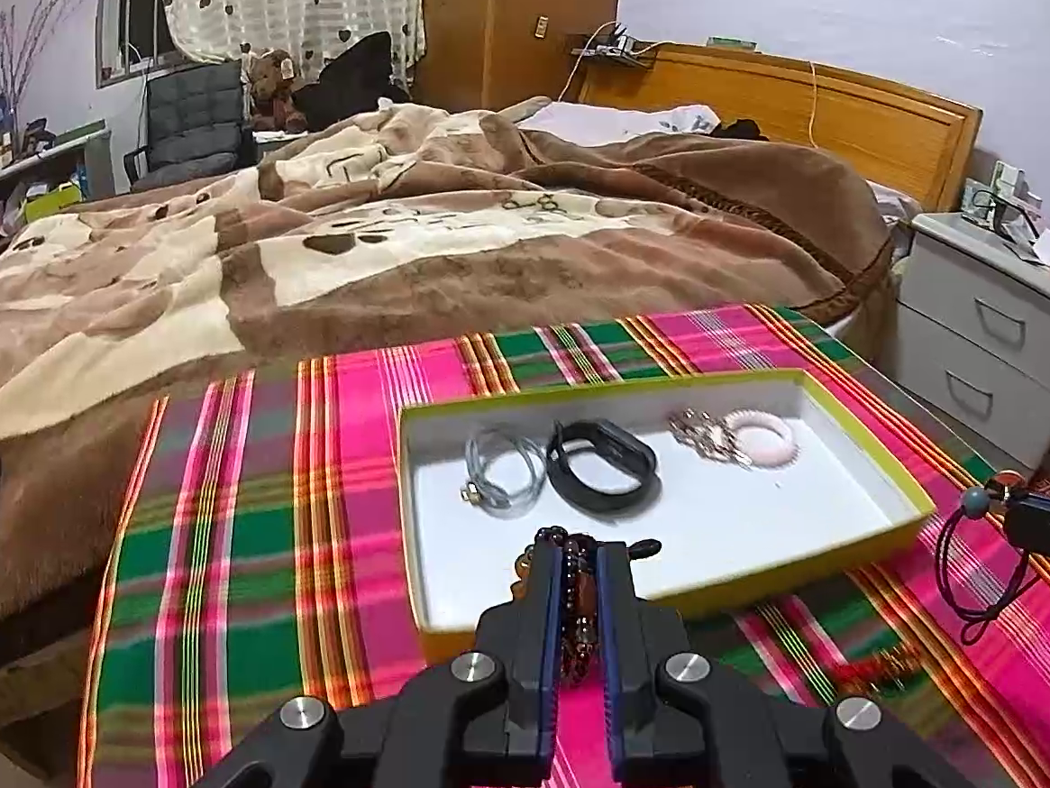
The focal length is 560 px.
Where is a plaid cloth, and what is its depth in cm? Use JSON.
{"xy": [256, 571], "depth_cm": 23.7}
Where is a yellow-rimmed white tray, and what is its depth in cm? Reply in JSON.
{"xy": [742, 534], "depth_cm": 29.1}
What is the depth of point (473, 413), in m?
0.32
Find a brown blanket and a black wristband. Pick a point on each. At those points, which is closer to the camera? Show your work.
Brown blanket: at (397, 224), depth ≈ 81.0 cm
Black wristband: at (612, 440), depth ≈ 32.5 cm
Compare the depths: 32.5 < 81.0
Answer: black wristband
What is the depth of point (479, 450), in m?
0.32
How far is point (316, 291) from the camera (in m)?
0.62
